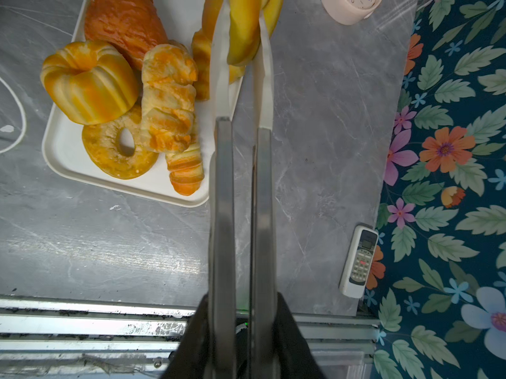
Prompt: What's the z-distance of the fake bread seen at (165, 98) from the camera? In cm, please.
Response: about 23.3 centimetres

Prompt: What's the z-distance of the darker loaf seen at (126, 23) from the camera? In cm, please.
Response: about 24.4 centimetres

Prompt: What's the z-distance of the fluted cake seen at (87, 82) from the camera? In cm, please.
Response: about 21.3 centimetres

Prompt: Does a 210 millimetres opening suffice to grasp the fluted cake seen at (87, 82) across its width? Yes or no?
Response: yes

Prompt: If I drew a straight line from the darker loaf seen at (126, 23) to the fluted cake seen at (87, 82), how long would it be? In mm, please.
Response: about 86 millimetres

